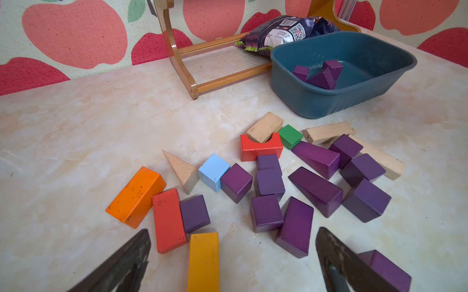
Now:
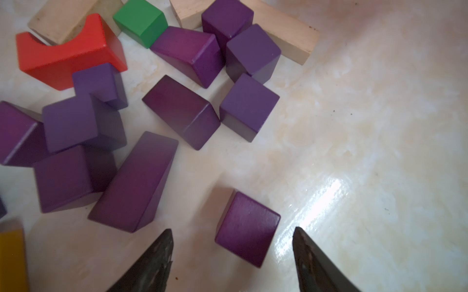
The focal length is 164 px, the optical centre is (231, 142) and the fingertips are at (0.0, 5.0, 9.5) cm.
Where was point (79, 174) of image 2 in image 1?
[276, 210]
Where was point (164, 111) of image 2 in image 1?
[310, 187]
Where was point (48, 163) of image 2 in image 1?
[259, 199]
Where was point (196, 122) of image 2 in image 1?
[334, 199]
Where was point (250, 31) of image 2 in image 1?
[365, 157]
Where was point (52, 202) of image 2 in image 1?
[260, 221]
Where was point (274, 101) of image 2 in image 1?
[388, 200]
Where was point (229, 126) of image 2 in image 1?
[348, 208]
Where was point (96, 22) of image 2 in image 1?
[278, 136]
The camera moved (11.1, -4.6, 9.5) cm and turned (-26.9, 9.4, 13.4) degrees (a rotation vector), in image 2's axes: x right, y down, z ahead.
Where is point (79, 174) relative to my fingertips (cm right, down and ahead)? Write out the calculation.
Match in image 1: (276, 210)
Lens distortion: small
With the camera's turn undone = (276, 210) rotated by (26.9, -9.4, -13.4) degrees = (250, 121)
Shift in x = 250 - 79 = 171 px
Pixels from centre = 250 - 231 = 19 px
Depth = (focal length · move right - pixels from centre · move ahead) / shift = (164 · 11.1 - 19 · 9.5) / 171 = (1820.4 - 180.5) / 171 = 1639.9 / 171 = 9.6 cm
Right of the camera ≈ -8.9 cm
Down from the camera ≈ 1.7 cm
Offset = (right, down, depth) - fingertips = (-8.9, 1.7, 9.6) - (0.0, 5.0, 9.5) = (-8.9, -3.3, 0.1) cm
Would closing now pinch that exact spot? no
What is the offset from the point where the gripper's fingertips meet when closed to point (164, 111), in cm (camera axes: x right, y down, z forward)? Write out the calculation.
Match in image 1: (310, 187)
Lens distortion: small
With the camera's turn undone = (310, 187) rotated by (26.9, -9.4, -13.4) degrees = (278, 93)
Shift in x = 278 - 164 = 114 px
Pixels from centre = 278 - 231 = 47 px
Depth = (focal length · move right - pixels from centre · move ahead) / shift = (164 · 11.1 - 47 · 9.5) / 114 = (1820.4 - 446.5) / 114 = 1373.9 / 114 = 12.1 cm
Right of the camera ≈ -4.8 cm
Down from the camera ≈ -2.1 cm
Offset = (right, down, depth) - fingertips = (-4.8, -2.1, 12.1) - (0.0, 5.0, 9.5) = (-4.8, -7.1, 2.6) cm
Would closing now pinch that exact spot? no
